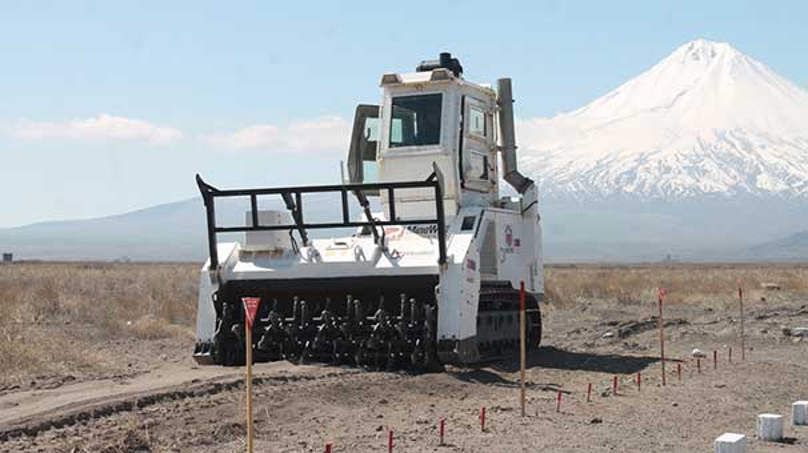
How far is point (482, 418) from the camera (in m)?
13.56
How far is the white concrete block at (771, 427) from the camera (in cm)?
1332.8
